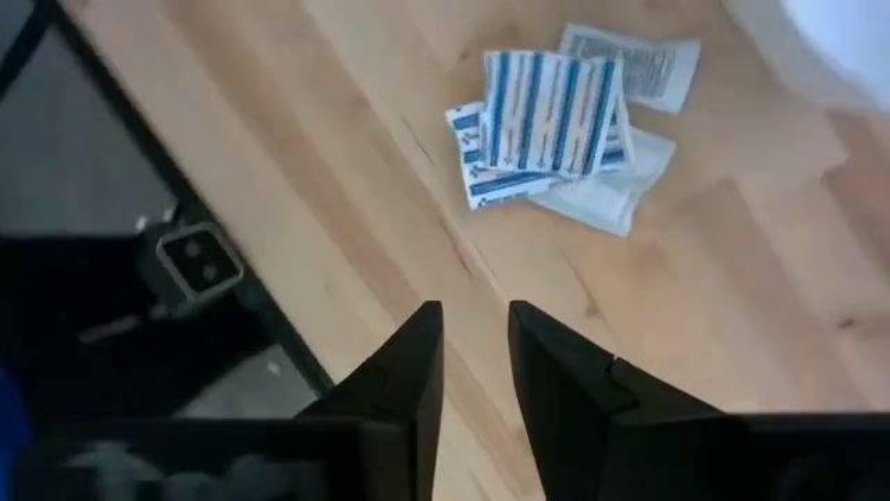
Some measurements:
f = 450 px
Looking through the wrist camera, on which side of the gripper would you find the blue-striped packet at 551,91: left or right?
right

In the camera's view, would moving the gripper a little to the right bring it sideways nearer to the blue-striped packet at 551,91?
yes

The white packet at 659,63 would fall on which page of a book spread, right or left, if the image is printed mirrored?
left

